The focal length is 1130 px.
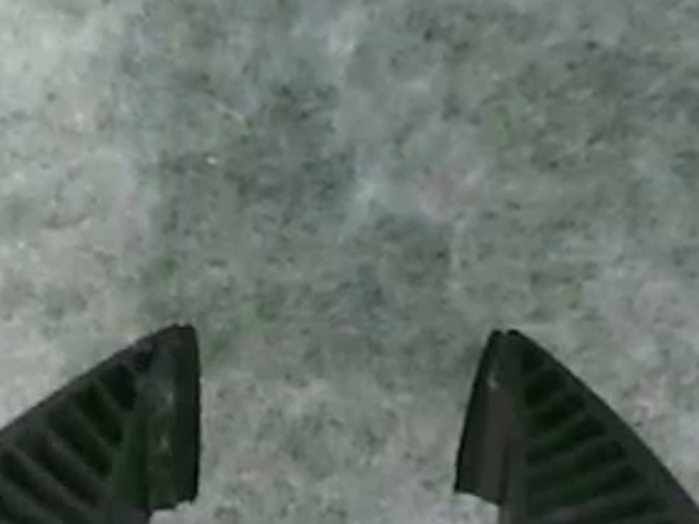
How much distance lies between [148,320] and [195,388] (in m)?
0.013

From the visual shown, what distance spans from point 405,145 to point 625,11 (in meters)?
0.027

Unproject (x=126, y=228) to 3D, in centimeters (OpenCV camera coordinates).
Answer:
(-2.5, -0.4, 12.4)

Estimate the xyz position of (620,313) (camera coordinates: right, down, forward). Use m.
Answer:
(0.030, 0.006, 0.132)

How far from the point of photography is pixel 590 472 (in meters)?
0.105

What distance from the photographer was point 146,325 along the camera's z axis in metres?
0.128

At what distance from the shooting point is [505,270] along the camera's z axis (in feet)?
0.422

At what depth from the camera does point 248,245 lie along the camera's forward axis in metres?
0.126

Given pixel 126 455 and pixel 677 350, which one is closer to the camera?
pixel 126 455

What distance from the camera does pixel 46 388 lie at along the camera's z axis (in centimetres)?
13.0

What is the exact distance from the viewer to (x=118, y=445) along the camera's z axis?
0.353 ft

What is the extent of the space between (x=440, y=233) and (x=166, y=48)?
3.6 centimetres

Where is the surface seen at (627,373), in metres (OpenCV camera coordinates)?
(0.032, 0.013, 0.134)

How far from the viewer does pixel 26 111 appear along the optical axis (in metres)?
0.119

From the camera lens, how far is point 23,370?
0.423 ft

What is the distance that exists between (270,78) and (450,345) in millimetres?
37

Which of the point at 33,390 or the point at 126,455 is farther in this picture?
the point at 33,390

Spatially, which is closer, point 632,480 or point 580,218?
point 632,480

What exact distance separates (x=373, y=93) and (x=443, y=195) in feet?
0.046

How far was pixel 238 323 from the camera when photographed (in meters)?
0.129
